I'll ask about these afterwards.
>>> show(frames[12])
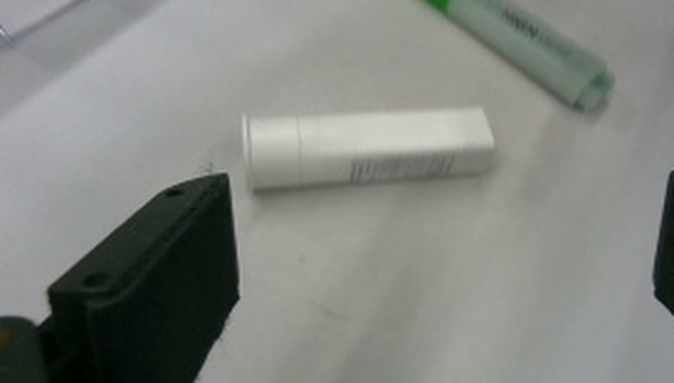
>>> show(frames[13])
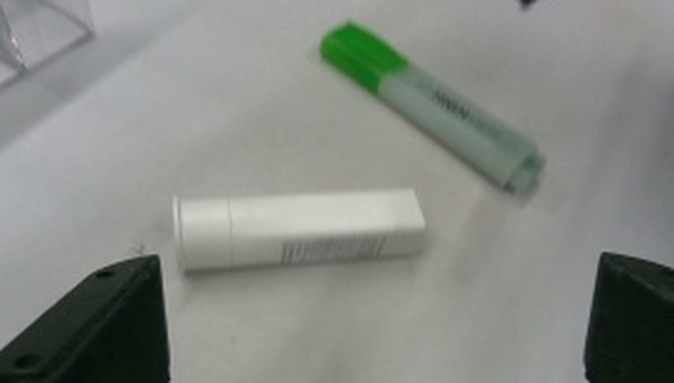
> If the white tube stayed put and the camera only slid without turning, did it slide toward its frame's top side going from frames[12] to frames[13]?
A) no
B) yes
B) yes
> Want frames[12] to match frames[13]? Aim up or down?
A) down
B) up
B) up
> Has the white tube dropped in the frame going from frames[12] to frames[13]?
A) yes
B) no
A) yes
